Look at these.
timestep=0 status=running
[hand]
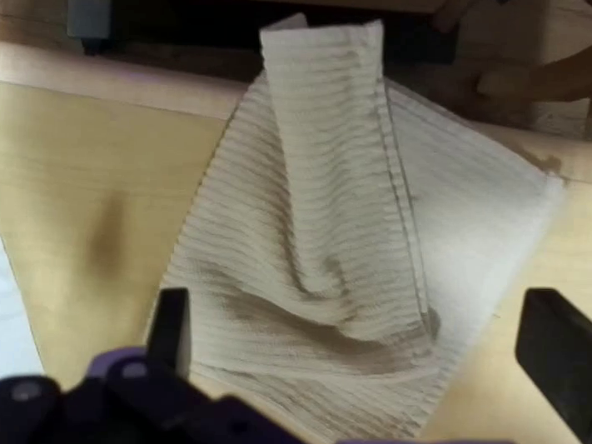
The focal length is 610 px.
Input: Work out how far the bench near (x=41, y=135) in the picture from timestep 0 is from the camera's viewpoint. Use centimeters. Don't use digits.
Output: thirty-eight centimetres
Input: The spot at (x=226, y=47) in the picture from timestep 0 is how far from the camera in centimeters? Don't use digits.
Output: one hundred sixteen centimetres
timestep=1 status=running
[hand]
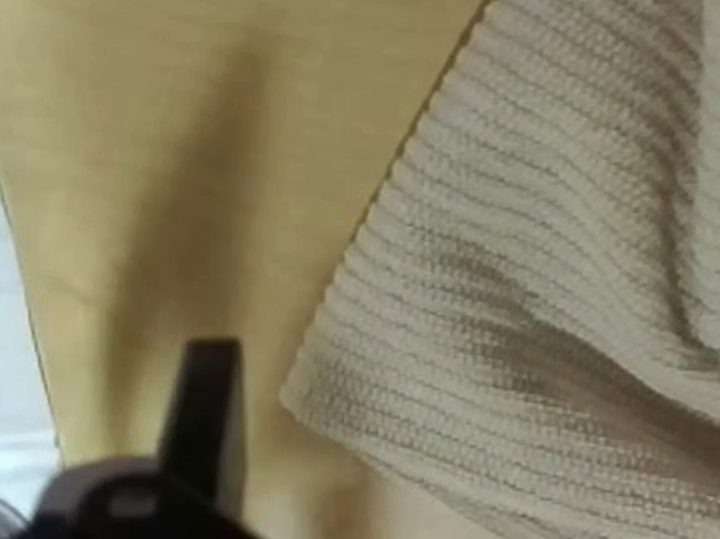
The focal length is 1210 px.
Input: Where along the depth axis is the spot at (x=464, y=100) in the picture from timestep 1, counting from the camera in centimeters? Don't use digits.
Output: twenty-eight centimetres
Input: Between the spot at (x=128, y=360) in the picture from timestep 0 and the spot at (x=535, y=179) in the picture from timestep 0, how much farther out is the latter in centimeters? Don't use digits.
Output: twenty-six centimetres
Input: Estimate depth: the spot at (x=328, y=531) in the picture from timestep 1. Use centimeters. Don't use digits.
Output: thirty-four centimetres
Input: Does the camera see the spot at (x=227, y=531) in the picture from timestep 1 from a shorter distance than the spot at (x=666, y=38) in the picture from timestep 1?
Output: yes
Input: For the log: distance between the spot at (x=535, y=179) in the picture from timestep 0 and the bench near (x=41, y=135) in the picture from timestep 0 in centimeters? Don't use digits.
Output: thirty centimetres
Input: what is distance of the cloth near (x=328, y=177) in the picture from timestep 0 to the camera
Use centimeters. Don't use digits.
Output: thirty-four centimetres
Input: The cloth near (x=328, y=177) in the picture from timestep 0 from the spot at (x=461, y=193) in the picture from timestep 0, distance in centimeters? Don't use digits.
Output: nine centimetres
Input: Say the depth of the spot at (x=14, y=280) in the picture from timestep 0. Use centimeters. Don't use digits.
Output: thirty-eight centimetres
